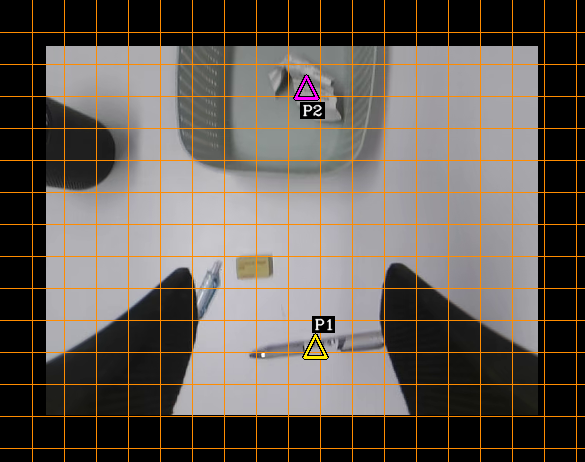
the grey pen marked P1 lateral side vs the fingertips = right
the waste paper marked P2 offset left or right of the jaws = right by 0.9 inches
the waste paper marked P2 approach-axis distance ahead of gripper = 11.6 inches
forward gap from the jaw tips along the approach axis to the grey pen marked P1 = 7.4 inches
